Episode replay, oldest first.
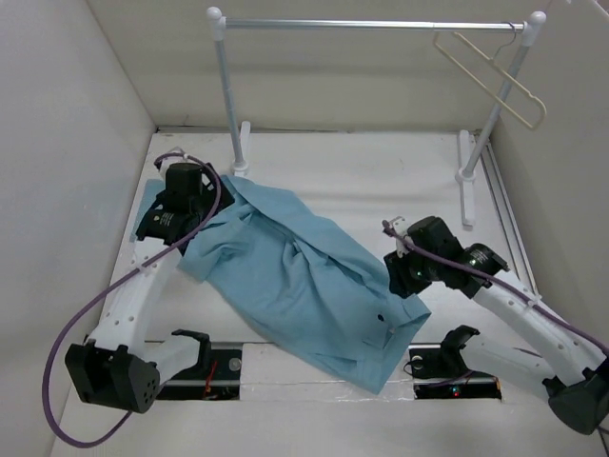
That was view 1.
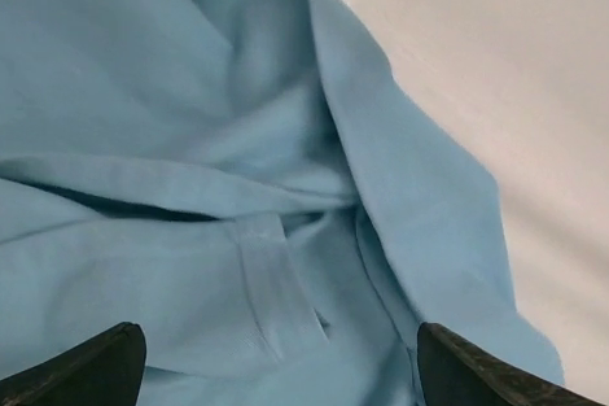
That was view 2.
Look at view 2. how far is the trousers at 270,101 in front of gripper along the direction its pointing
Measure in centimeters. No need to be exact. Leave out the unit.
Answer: 22
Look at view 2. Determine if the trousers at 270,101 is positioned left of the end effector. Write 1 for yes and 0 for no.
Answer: 1
